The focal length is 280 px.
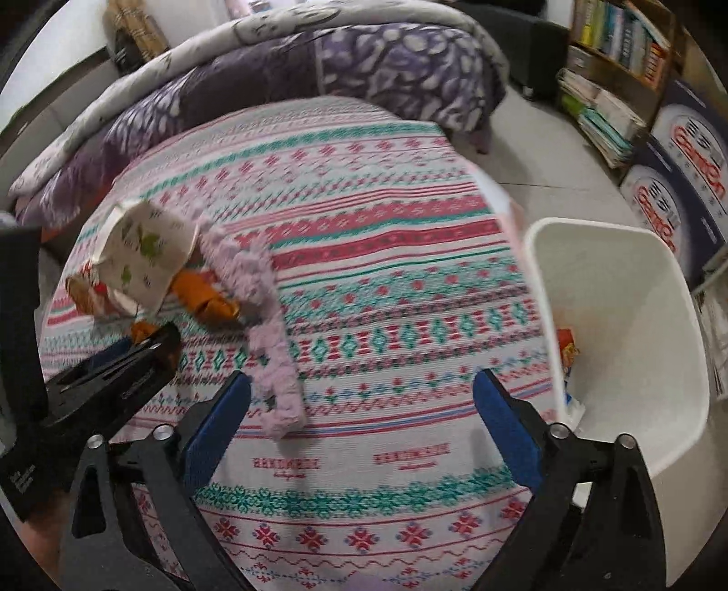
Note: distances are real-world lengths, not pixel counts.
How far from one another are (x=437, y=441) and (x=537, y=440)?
79 mm

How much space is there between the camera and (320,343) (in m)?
0.167

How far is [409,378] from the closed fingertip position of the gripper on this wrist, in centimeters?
3.4

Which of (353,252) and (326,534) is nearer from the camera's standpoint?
(326,534)

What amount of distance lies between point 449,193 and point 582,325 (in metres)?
0.267

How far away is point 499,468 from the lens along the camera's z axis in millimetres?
120

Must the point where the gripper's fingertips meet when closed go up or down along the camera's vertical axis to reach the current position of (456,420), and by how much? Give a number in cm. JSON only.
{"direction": "down", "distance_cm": 3.1}

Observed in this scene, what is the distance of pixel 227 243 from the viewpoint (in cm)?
19.0

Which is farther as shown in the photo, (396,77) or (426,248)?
(396,77)

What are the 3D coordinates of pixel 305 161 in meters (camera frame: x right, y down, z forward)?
(-0.057, -0.131, 0.244)

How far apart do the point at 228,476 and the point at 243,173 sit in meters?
0.267

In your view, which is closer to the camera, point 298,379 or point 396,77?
point 298,379

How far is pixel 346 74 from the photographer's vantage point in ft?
1.091

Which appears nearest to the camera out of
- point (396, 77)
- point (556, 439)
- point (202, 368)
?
point (556, 439)

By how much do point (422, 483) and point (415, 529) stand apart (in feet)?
0.096

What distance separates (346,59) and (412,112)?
13.7 centimetres

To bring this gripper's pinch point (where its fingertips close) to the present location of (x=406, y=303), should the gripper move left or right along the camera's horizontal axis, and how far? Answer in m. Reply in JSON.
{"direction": "right", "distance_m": 0.025}

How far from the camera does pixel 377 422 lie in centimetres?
14.2

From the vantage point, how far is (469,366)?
14.9 centimetres

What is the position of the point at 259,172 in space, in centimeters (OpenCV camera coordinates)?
(-10.4, -12.3, 24.5)

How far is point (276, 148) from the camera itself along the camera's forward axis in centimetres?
25.9

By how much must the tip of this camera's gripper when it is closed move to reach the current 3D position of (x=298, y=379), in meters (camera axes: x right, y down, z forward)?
(-0.040, 0.012, 0.028)

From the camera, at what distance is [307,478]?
0.430 feet

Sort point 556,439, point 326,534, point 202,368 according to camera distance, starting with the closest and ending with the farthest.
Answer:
point 556,439 < point 326,534 < point 202,368

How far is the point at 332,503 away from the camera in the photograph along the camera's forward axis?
123 mm

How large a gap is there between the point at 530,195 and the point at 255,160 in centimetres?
59.6

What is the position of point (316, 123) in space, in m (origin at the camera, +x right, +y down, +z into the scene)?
(-0.057, -0.207, 0.287)
